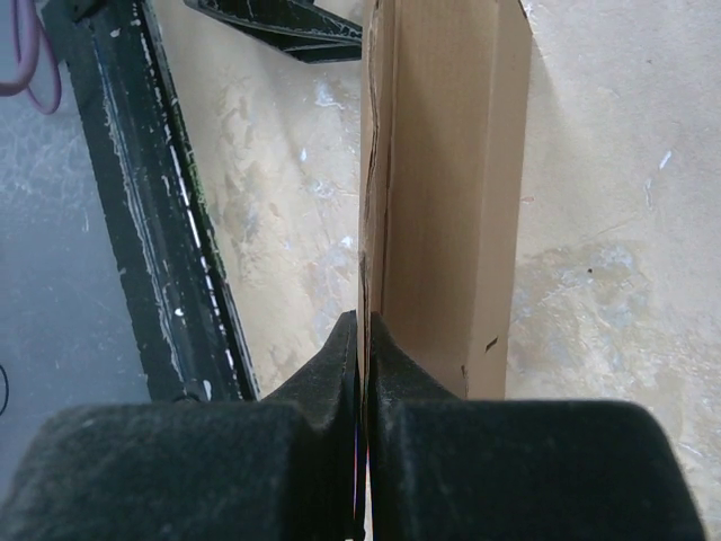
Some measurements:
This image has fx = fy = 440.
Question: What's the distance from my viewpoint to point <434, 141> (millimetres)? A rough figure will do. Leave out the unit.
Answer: 175

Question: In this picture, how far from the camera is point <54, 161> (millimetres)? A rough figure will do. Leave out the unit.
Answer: 476

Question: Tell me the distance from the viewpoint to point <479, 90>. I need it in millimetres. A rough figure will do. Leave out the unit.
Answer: 172

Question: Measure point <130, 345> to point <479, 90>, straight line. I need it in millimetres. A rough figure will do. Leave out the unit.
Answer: 413

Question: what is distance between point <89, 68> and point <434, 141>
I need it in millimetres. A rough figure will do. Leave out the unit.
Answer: 434

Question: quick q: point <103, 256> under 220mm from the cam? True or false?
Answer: false

